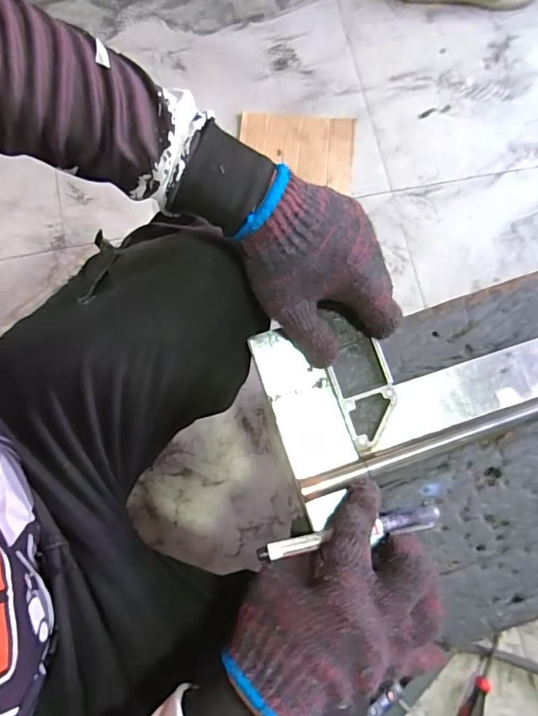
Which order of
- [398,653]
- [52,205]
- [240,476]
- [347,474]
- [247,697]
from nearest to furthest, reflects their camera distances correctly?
[247,697] → [398,653] → [347,474] → [240,476] → [52,205]

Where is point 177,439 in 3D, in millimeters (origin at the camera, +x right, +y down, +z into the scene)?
(-150, 133, 764)

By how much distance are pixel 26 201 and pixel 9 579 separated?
28.84 inches

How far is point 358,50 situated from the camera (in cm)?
92.2

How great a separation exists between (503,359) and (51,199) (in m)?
0.798

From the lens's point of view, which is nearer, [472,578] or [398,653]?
[398,653]

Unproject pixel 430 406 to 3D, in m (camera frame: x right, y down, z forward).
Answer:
(0.126, 0.038, 0.373)

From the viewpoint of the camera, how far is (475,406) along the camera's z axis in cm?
37.2

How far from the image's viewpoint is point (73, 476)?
39.9 centimetres

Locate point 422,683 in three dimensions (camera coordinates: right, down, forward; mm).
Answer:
(225, 478, 697)

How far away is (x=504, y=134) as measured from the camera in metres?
0.896

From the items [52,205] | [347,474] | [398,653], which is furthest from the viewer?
[52,205]

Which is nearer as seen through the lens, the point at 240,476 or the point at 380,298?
the point at 380,298

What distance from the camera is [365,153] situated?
880 mm

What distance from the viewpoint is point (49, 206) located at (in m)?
0.846

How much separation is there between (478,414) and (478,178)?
66.6 cm

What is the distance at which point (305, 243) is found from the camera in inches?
13.02

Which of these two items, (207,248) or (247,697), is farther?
(207,248)

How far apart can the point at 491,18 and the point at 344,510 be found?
1053mm

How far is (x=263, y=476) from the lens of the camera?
75.4cm

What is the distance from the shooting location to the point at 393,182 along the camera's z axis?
869 millimetres

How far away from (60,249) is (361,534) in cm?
73.5

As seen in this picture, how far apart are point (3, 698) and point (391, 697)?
56.2 centimetres
